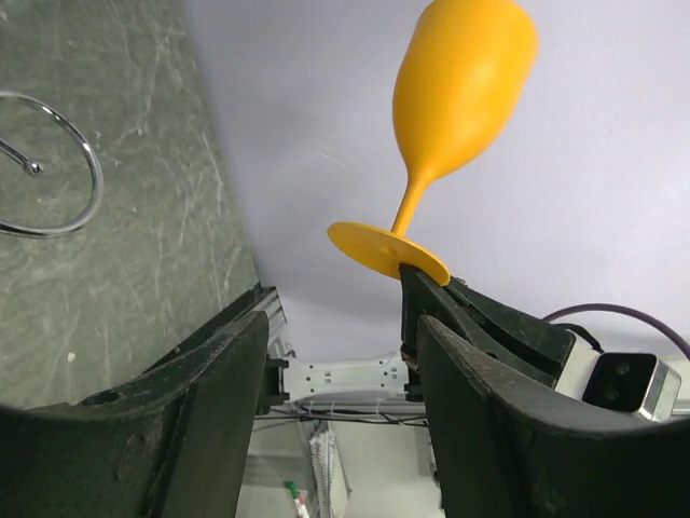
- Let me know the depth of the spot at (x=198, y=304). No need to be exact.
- 70 centimetres
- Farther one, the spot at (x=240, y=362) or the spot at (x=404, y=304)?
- the spot at (x=404, y=304)
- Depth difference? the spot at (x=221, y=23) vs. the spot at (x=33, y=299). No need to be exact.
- 33 centimetres
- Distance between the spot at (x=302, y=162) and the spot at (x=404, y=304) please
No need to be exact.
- 60 centimetres
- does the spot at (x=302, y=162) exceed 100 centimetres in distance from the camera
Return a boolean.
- false
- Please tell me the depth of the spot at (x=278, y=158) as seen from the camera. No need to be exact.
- 83 centimetres
